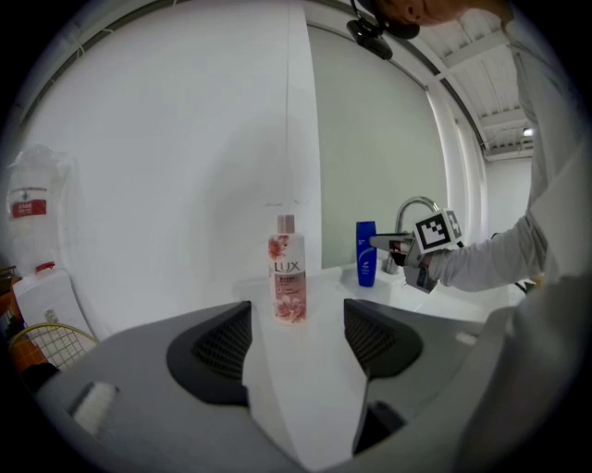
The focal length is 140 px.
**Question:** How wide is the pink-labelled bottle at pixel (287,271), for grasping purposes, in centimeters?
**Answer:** 6.4 centimeters

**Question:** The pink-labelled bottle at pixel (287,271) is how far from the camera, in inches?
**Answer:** Around 9.5 inches.

